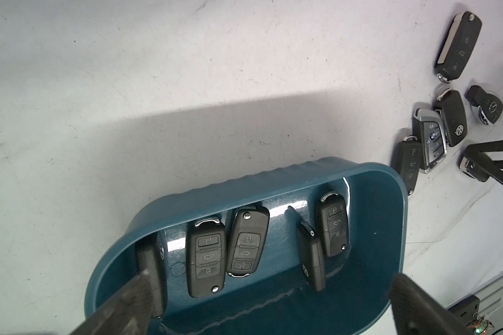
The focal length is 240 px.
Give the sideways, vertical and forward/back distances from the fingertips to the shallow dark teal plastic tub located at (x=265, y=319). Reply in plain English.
3 mm right, 160 mm down and 77 mm forward, relative to the hand.
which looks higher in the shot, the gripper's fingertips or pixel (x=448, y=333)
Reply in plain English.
The gripper's fingertips are higher in the shot.
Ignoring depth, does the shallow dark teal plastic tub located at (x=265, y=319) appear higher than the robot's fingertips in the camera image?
No.
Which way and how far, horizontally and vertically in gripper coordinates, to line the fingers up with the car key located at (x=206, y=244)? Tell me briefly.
Shift 47 mm left and 67 mm down.
